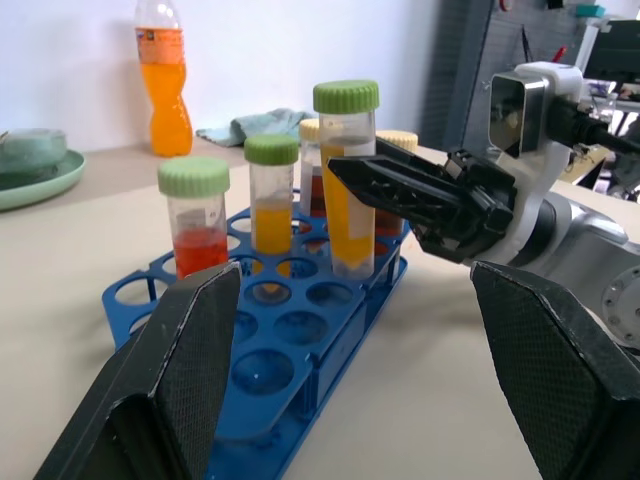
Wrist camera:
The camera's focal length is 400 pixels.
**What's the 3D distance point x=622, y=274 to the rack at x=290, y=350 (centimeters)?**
19.6 centimetres

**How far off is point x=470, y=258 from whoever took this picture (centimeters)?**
23.1 centimetres

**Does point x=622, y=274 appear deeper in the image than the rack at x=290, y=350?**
yes

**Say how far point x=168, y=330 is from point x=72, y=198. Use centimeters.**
45.2 centimetres

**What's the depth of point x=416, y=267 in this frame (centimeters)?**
33.9 centimetres

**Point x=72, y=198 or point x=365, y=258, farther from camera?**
point x=72, y=198

